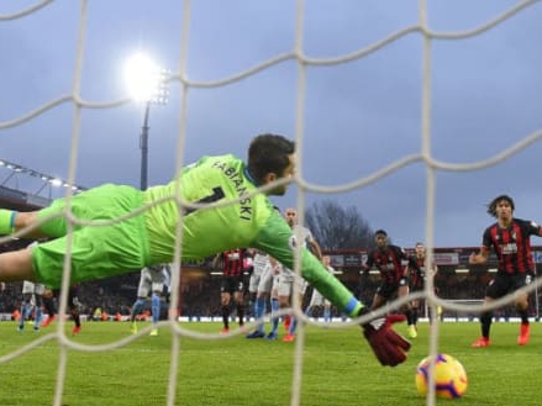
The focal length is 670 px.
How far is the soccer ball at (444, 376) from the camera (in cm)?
399.0
